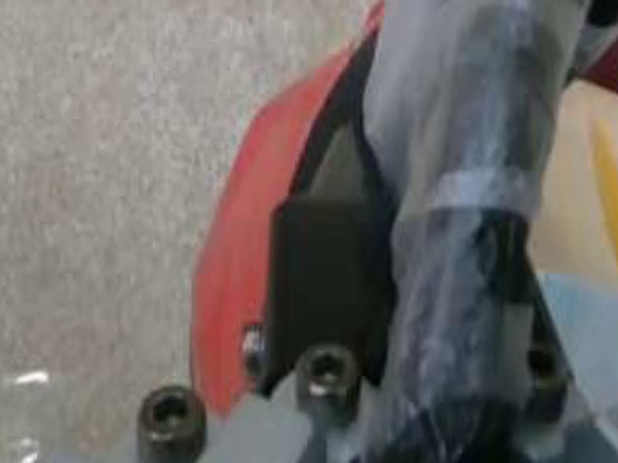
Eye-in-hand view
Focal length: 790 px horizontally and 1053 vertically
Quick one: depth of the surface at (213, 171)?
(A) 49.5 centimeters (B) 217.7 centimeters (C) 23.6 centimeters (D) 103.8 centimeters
(A)
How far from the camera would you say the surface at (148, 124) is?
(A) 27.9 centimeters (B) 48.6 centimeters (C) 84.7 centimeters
(B)
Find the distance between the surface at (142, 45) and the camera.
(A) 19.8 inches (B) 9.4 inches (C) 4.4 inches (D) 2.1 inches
(A)
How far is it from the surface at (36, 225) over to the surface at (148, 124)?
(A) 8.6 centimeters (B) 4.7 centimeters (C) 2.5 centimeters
(A)
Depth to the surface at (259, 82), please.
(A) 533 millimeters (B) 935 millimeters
(A)
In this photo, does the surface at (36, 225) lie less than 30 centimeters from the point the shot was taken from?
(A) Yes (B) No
(B)
